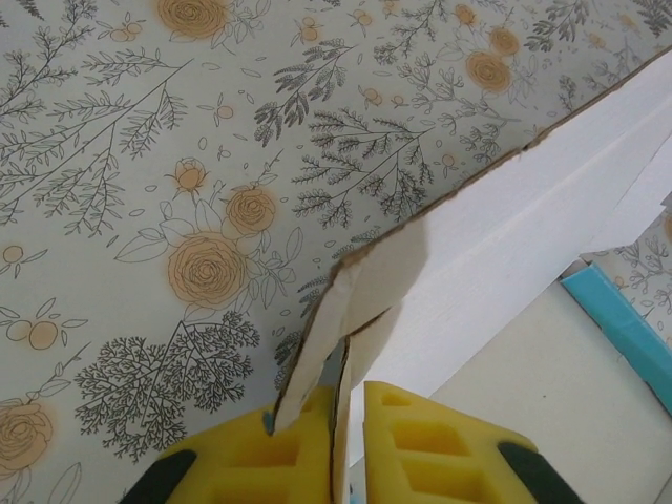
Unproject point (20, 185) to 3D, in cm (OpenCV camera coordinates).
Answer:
(-15.9, -3.4, 20.2)

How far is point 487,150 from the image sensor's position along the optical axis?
0.29 meters

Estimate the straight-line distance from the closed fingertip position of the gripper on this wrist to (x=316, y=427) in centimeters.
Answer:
2.4

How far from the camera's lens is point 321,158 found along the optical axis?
0.831ft

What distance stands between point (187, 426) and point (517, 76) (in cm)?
33.7

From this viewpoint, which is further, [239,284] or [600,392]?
[600,392]

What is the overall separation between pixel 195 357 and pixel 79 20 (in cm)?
20.9

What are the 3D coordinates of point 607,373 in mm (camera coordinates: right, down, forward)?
(169, 76, 255)

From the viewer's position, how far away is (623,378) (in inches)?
10.11

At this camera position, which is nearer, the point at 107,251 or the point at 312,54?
the point at 107,251

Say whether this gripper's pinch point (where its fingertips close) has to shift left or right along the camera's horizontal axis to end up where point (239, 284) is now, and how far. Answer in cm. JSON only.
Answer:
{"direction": "left", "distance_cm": 5.4}

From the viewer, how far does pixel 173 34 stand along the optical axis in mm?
252

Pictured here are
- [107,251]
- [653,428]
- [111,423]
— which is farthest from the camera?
[653,428]

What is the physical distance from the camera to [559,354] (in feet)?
0.82

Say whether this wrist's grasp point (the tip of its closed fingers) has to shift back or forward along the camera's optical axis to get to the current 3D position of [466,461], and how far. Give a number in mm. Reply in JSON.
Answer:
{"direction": "back", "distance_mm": 34}

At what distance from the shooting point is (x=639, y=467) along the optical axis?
23.9 centimetres

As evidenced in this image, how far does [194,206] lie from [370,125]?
0.12 m

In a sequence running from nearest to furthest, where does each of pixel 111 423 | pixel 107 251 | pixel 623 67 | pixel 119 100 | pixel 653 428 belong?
pixel 111 423
pixel 107 251
pixel 119 100
pixel 653 428
pixel 623 67

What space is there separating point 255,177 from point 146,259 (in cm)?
7.5

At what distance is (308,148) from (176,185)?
3.17 inches

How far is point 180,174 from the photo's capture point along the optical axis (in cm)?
22.6

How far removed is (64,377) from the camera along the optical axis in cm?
18.2

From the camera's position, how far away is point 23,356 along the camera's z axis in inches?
7.12

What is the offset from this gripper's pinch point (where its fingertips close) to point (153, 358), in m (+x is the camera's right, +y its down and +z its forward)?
(-0.091, 0.016, 0.101)

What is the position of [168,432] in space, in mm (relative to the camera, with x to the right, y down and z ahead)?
(-79, 83, 187)

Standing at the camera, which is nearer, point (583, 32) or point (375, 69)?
point (375, 69)

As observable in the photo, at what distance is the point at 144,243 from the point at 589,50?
39.8 cm
